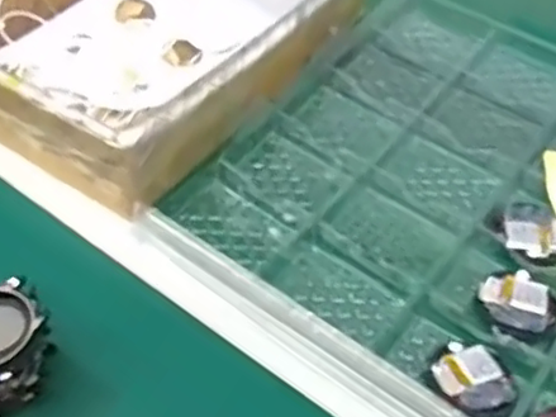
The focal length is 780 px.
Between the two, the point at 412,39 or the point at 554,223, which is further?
the point at 412,39

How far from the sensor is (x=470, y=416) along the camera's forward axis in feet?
1.239

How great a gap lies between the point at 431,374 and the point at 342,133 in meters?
0.180

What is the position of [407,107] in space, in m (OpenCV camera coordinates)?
(0.087, -0.068, 0.535)

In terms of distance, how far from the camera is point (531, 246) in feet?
1.496

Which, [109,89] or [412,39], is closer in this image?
[109,89]

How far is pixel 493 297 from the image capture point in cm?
43.0

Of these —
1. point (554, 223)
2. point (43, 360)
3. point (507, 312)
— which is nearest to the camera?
point (43, 360)

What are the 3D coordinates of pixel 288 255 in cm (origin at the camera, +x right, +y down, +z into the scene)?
(0.5, 2.6, 43.6)

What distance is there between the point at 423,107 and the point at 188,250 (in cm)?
20.3

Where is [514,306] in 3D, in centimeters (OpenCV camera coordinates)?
(12.5, 5.2, 42.6)

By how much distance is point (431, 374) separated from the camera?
0.390 meters

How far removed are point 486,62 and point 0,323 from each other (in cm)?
38.4

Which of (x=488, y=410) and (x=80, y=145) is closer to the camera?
(x=488, y=410)

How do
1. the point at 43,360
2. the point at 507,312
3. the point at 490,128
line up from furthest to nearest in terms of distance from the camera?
the point at 490,128 > the point at 507,312 > the point at 43,360

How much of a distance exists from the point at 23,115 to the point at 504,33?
345 millimetres

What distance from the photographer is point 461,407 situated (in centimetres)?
37.9

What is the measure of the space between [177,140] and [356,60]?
0.173 metres

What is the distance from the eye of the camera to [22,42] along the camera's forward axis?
1.725 feet

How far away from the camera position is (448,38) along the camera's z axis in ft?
1.896

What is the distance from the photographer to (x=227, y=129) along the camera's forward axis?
496 millimetres

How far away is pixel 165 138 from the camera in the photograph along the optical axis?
433 millimetres

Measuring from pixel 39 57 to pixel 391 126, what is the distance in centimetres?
24.1
